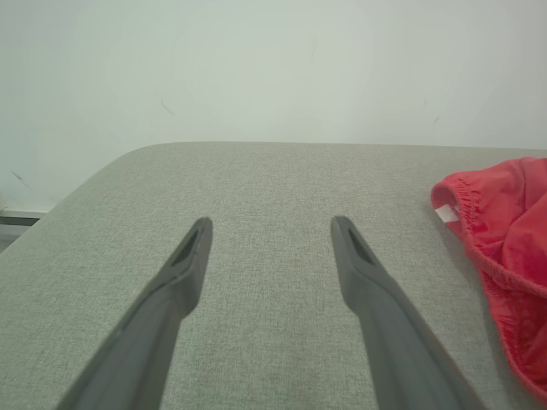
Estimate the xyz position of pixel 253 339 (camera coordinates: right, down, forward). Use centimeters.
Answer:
(-1.3, 9.3, 19.6)

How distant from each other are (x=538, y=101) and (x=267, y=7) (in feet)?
1.89

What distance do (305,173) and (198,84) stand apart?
39.0 centimetres

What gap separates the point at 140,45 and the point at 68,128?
28.6 centimetres

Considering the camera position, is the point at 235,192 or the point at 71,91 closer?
the point at 235,192

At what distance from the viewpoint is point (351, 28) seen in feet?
1.83

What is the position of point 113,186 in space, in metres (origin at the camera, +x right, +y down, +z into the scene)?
(-0.214, -0.025, 0.385)

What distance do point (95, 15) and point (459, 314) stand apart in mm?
768

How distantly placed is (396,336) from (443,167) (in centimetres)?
38.2

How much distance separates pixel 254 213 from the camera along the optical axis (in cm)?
30.3

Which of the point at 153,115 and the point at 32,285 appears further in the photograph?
the point at 153,115

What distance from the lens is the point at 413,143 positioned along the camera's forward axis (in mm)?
660

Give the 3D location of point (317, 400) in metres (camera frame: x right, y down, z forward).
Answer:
(0.026, 0.116, 0.166)

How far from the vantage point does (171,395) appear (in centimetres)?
16.4

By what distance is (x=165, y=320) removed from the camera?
6.9cm

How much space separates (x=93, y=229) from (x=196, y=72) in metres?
0.44

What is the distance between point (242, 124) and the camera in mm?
665

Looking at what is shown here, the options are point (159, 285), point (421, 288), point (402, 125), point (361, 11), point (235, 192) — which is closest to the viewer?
point (159, 285)

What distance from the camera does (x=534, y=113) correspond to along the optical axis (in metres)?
0.60

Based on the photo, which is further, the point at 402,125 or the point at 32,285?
the point at 402,125

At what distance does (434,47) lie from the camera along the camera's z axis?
0.56 meters

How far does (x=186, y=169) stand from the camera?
409mm

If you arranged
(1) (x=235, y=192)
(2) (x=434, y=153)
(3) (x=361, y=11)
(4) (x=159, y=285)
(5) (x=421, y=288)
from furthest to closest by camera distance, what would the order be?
(3) (x=361, y=11)
(2) (x=434, y=153)
(1) (x=235, y=192)
(5) (x=421, y=288)
(4) (x=159, y=285)
